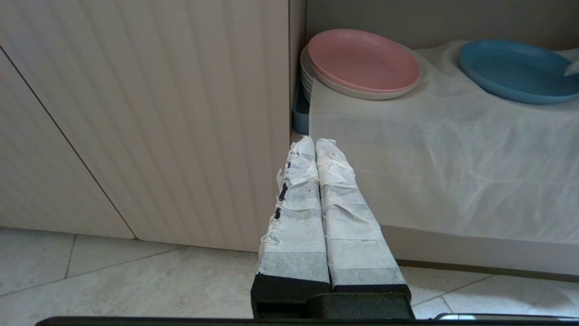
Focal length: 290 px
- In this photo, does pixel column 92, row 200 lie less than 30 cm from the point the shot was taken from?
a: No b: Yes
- a
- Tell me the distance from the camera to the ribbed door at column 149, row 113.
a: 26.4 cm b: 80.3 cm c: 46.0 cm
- c
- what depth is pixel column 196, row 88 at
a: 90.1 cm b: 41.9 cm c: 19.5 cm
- b
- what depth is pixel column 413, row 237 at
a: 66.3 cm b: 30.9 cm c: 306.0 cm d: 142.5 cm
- a
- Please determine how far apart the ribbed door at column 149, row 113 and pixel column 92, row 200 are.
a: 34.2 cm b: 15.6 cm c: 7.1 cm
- a
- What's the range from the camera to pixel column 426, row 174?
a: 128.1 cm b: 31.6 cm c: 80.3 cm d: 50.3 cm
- d
